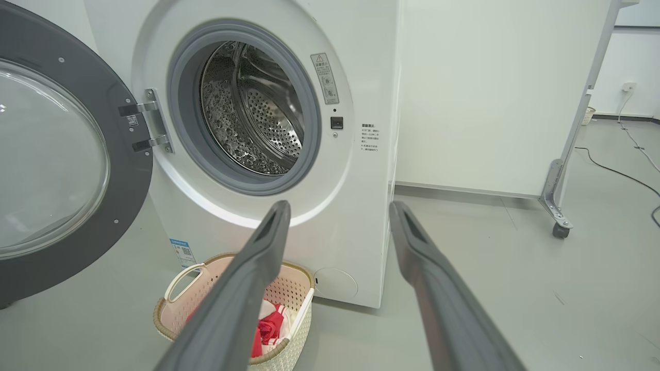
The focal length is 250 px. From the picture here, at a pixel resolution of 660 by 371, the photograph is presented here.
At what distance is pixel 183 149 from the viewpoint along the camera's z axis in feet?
1.80

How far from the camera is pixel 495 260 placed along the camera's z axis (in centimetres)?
78.4

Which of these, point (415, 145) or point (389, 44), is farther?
point (415, 145)

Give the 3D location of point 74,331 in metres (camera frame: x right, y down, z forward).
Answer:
(-0.654, 0.318, 0.614)

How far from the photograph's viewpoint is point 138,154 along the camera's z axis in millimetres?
512

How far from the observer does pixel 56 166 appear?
1.278 ft

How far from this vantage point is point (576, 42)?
2.350 feet

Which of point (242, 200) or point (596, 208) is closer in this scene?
point (242, 200)

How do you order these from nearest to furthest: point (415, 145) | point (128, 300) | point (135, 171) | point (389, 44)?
point (389, 44) < point (135, 171) < point (128, 300) < point (415, 145)

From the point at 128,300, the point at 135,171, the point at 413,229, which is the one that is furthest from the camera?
the point at 128,300

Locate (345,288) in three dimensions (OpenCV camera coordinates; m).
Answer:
(0.036, 0.198, 0.611)

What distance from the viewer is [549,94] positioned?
31.25 inches

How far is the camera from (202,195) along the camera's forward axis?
59.6 centimetres

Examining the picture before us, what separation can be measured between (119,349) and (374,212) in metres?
0.67

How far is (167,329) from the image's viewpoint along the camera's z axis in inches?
18.13

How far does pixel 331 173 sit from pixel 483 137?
730mm

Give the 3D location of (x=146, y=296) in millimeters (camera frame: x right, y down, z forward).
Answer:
(-527, 257, 712)

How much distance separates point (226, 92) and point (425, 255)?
3.036 ft

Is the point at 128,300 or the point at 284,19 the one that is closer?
the point at 284,19

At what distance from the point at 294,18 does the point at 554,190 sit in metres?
1.09

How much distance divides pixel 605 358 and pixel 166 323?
915 mm

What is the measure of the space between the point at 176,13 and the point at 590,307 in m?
1.12

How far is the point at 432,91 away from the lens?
89.4cm
